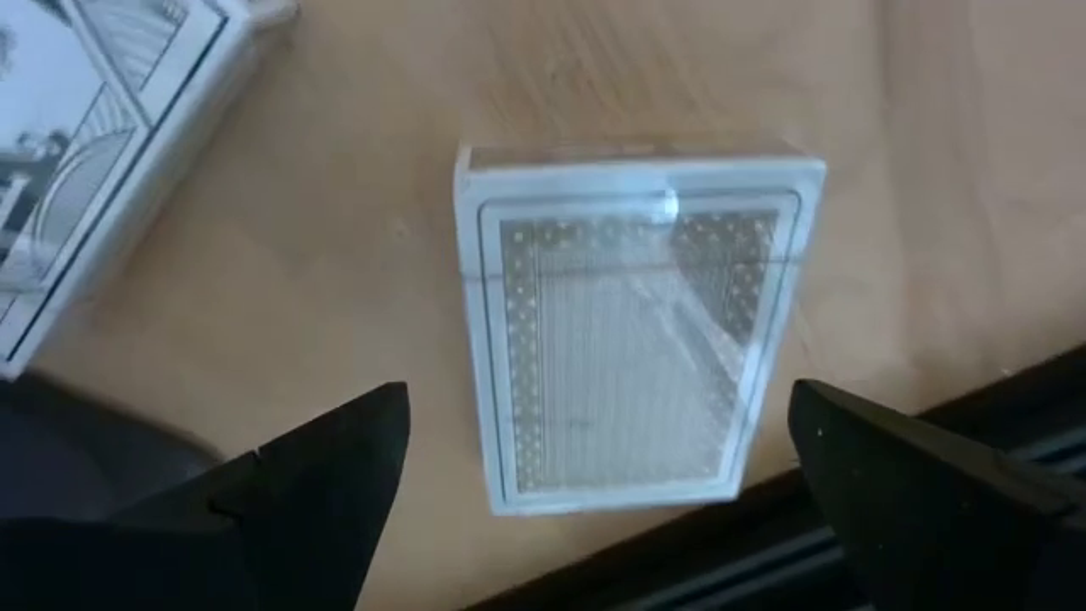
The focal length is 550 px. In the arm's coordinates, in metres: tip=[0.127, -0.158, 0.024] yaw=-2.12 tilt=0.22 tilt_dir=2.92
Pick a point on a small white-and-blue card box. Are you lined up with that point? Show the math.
Small white-and-blue card box: at (637, 323)
Where the gripper would land: (587, 354)
Gap right in the picture ~ 0.011 m
Gap up in the picture ~ 0.008 m
Picture right, in the arm's axes = (cos(yaw), sin(yaw)) = (cos(-2.12), sin(-2.12)) = (-0.522, -0.853)
Picture up, in the arm's axes = (-sin(yaw), cos(yaw)) = (0.853, -0.522)
Move = gap right * picture right + gap up * picture up = 0.011 * (-0.522, -0.853) + 0.008 * (0.853, -0.522) = (0.001, -0.014) m
Goal = tip + move = (0.127, -0.158) + (0.001, -0.014) = (0.128, -0.172) m
Distance to move = sqrt(0.001**2 + (-0.014)**2) = 0.014 m
Lined up (within 0.02 m)? 0.014 < 0.02, so yes
